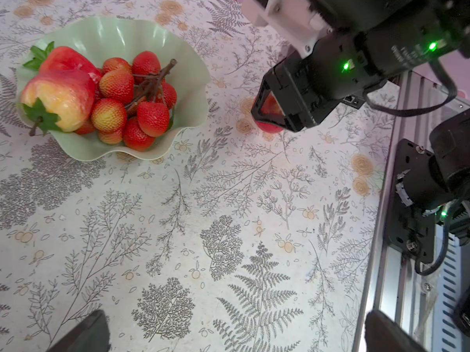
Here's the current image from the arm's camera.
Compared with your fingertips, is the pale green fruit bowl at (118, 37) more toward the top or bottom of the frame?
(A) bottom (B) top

B

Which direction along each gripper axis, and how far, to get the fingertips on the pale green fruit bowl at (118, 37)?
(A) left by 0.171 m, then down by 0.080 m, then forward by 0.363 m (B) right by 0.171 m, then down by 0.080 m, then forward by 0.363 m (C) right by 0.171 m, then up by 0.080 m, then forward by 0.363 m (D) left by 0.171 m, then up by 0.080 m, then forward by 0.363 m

D

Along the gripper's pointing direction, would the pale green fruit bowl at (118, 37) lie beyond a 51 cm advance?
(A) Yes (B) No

B

